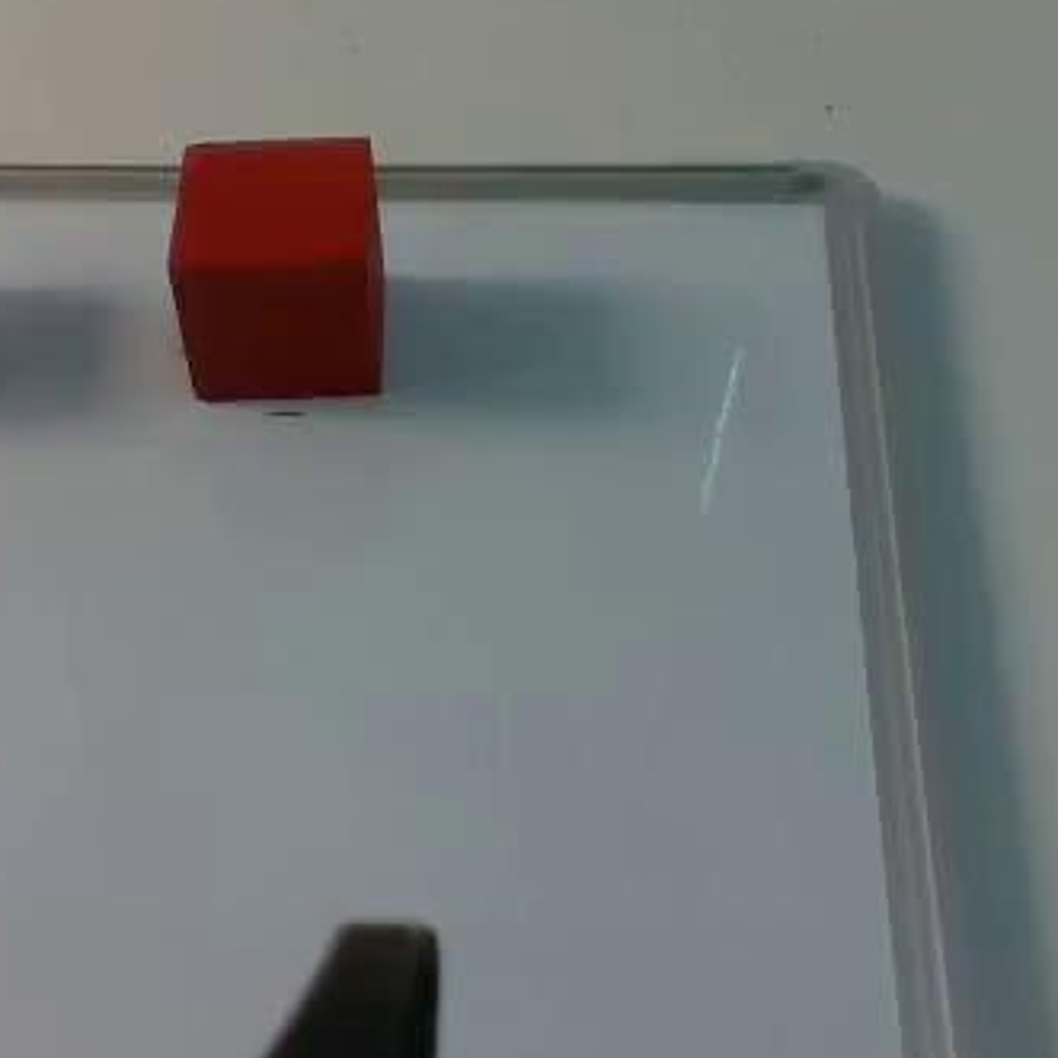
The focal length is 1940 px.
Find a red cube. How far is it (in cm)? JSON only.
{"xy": [273, 241], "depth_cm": 48.7}
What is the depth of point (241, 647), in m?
0.467
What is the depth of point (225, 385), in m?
0.516
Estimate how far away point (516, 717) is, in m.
0.451
